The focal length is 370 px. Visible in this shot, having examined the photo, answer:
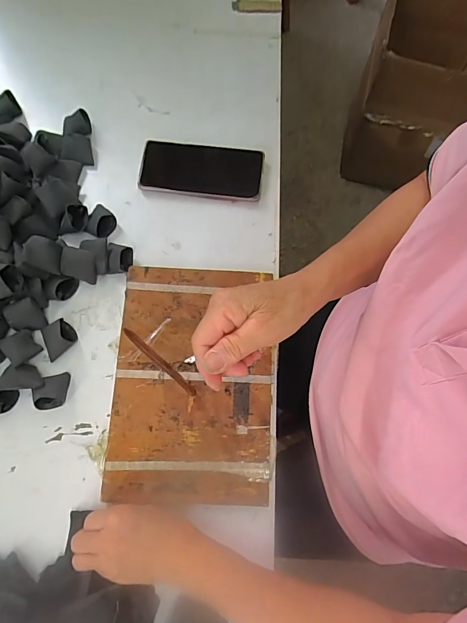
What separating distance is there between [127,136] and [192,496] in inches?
19.23

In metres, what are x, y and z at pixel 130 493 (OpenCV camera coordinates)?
(-0.109, 0.195, 0.376)

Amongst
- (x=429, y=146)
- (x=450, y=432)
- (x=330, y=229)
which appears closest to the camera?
(x=450, y=432)

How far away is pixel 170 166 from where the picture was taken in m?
0.572

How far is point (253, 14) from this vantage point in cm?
64.9

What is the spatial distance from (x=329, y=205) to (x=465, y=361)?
1.295 m

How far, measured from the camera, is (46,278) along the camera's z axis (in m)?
0.462

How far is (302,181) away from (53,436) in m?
1.284

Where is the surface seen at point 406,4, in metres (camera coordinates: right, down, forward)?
(0.494, -0.853, 1.166)

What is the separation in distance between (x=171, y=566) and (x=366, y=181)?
55.99 inches

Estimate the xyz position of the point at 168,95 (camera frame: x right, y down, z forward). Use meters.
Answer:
(-0.115, -0.382, 0.743)

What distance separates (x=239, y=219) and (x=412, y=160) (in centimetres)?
100.7

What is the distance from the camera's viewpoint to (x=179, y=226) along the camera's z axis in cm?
51.2

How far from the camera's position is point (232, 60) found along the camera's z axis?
656 mm

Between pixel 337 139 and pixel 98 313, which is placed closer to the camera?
pixel 98 313

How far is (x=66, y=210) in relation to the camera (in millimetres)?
489

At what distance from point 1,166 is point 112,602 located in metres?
0.495

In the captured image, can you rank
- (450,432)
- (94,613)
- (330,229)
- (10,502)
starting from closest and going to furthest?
(450,432)
(94,613)
(10,502)
(330,229)

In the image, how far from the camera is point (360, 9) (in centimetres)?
174.3

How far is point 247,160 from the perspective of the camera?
552mm

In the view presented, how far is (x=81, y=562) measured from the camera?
31.9cm

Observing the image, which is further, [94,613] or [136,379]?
[136,379]

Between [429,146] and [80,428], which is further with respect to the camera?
[429,146]
